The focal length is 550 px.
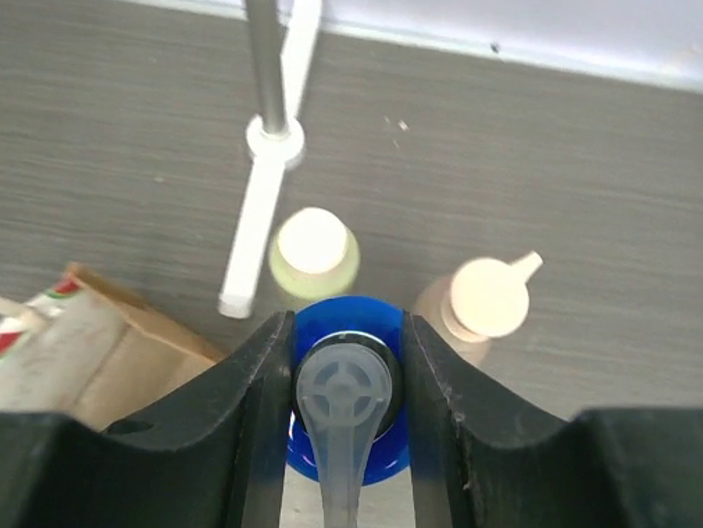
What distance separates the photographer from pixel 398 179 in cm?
56.6

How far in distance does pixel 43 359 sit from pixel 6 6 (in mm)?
432

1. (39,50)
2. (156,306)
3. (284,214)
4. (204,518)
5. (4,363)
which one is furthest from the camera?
(39,50)

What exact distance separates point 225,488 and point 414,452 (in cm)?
5.1

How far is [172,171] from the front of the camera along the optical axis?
55.7 centimetres

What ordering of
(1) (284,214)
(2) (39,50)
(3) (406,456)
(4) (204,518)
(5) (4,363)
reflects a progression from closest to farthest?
(4) (204,518) < (3) (406,456) < (5) (4,363) < (1) (284,214) < (2) (39,50)

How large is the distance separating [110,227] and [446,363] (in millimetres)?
506

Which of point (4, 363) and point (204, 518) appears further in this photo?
point (4, 363)

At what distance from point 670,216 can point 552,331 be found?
0.612ft

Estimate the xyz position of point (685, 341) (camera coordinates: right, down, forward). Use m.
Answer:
(0.328, 0.076, 0.530)

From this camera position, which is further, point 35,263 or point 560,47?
point 560,47

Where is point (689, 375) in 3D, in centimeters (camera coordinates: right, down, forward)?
(32.7, 10.8, 52.0)

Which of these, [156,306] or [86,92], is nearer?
[156,306]

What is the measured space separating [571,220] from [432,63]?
23.1cm

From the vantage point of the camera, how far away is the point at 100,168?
1.819ft

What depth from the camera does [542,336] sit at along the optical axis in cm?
52.6

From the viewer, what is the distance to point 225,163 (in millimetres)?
563

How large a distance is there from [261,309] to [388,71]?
0.976 ft

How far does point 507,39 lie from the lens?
0.615 m

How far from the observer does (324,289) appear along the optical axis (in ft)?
1.316

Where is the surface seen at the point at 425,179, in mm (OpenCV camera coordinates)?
(77, -87, 568)

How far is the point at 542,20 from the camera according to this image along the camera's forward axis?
585 mm

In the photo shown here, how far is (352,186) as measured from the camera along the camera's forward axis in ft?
1.844
